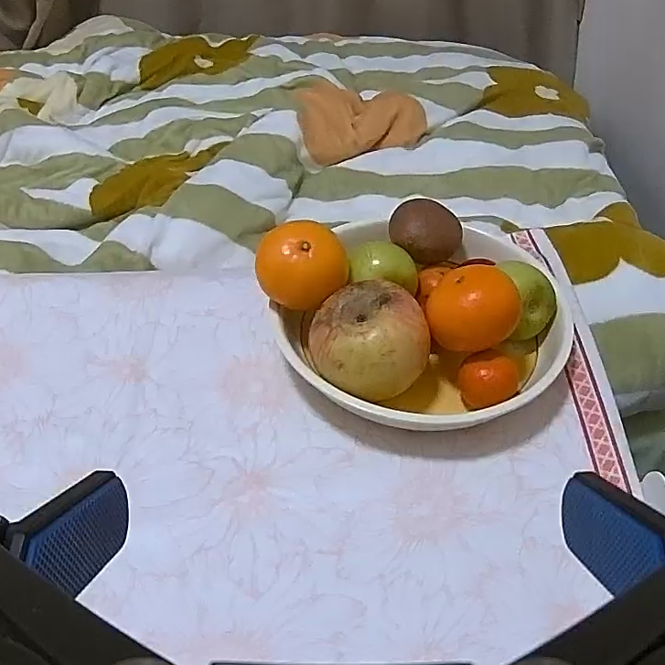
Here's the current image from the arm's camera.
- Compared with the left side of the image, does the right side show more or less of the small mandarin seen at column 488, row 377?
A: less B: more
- B: more
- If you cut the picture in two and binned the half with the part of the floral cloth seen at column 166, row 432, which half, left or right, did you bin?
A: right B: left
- B: left
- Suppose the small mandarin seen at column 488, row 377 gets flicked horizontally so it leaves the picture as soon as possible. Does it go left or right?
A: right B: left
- A: right
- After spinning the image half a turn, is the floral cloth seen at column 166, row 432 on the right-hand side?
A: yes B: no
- A: yes
